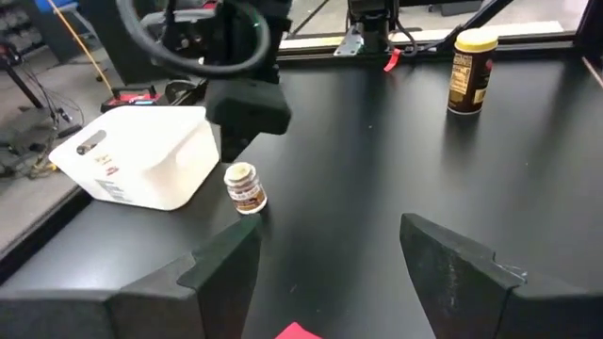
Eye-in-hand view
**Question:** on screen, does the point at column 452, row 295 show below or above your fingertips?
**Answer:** below

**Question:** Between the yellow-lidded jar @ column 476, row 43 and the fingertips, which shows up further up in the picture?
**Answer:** the yellow-lidded jar @ column 476, row 43

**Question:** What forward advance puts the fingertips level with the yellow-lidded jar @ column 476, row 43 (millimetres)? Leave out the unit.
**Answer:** 325

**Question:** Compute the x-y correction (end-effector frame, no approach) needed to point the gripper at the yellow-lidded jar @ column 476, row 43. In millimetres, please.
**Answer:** right 209, up 78

